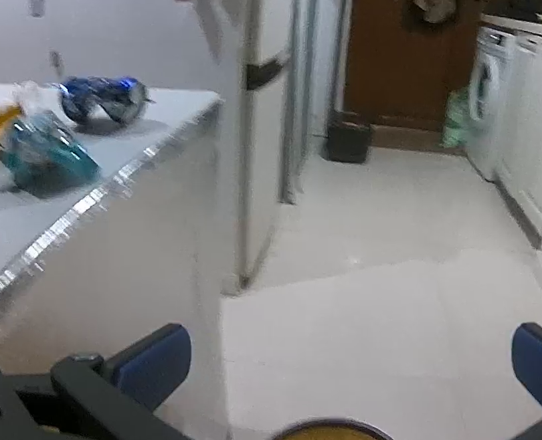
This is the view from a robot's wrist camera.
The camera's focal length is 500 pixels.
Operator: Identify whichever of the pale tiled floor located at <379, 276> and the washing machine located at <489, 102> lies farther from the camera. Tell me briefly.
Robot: I think the washing machine.
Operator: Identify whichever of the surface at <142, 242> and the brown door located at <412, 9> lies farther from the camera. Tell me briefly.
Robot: I think the brown door located at <412, 9>.
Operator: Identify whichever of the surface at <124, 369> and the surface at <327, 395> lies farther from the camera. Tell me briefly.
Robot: I think the surface at <327, 395>.
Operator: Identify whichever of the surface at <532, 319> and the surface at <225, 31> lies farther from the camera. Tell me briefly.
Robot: I think the surface at <532, 319>.
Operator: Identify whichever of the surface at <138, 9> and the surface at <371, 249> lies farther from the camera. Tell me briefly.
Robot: I think the surface at <371, 249>.
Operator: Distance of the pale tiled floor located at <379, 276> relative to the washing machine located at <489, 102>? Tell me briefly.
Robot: approx 1.42 m
